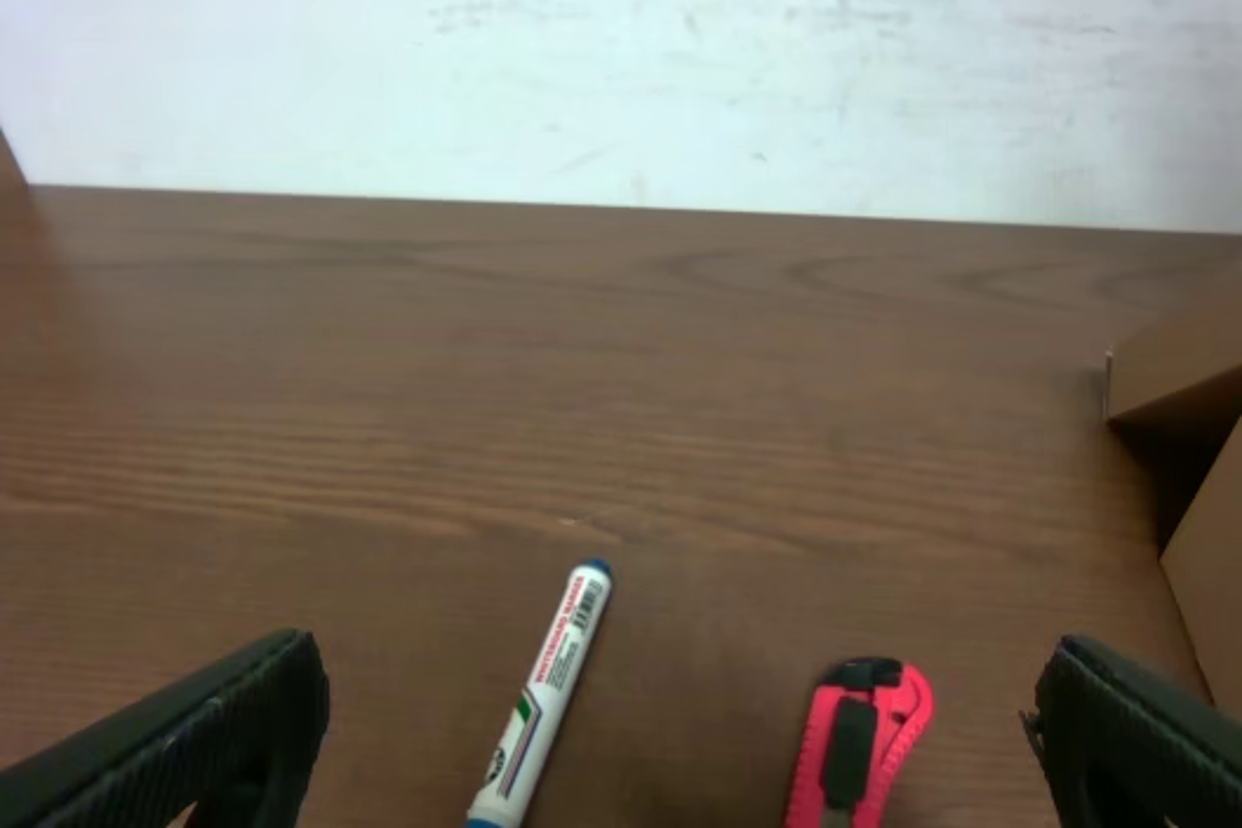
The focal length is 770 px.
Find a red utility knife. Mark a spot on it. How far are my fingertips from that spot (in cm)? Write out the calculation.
Where the fingertips would meet: at (666, 675), depth ~ 9.5 cm
Red utility knife: at (873, 702), depth ~ 24.5 cm
Ahead = object depth - fingertip depth = 24.5 - 9.5 = 15.0 cm
Right of the fingertips ~ 6.5 cm
Down from the fingertips ~ 6.2 cm
Total distance = sqrt(ahead**2 + right**2 + down**2) = sqrt(15.0**2 + 6.5**2 + 6.2**2) = 17.5 cm
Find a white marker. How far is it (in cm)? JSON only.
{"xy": [509, 770], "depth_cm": 22.2}
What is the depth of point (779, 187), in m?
0.57
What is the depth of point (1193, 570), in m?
0.28
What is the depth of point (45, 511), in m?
0.32
